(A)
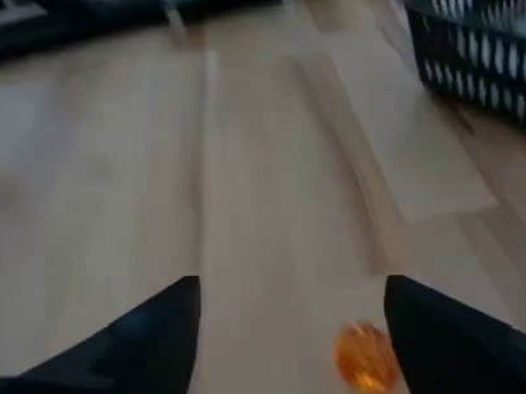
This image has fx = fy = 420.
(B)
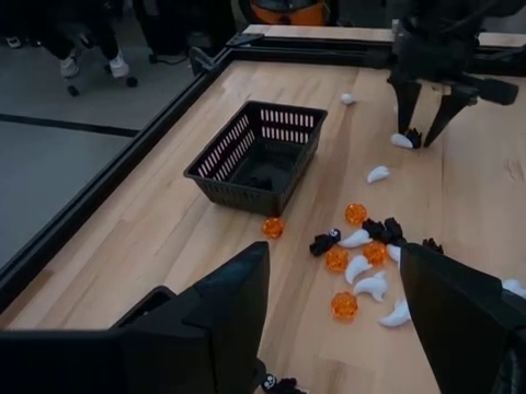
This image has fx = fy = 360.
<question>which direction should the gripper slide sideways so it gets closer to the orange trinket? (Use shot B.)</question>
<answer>Right</answer>
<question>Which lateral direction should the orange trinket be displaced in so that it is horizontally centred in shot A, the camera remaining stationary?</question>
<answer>Left</answer>
